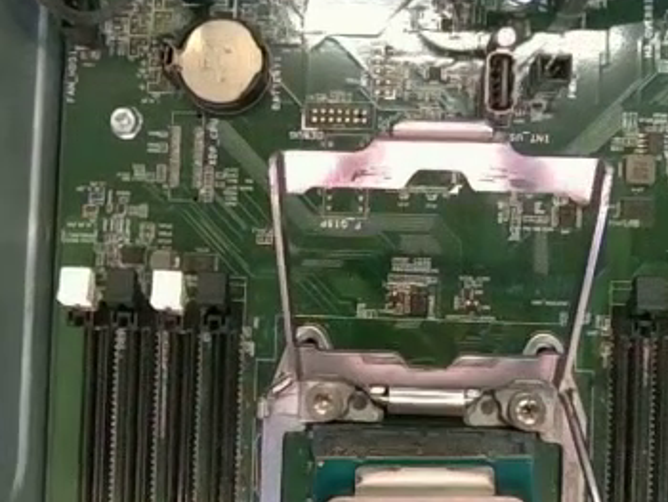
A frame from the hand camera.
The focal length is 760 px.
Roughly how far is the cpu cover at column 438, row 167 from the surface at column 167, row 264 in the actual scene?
Approx. 3.1 inches.
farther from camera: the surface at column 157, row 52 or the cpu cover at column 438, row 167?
The surface at column 157, row 52.
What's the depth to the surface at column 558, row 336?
Approx. 6.8 inches.
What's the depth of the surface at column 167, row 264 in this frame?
Approx. 7.3 inches.
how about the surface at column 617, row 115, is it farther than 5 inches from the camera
Yes.
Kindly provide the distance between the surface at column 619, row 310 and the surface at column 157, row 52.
Approx. 5.0 inches.
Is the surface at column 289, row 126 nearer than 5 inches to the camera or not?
No.
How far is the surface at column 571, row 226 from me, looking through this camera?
Approx. 6.9 inches.
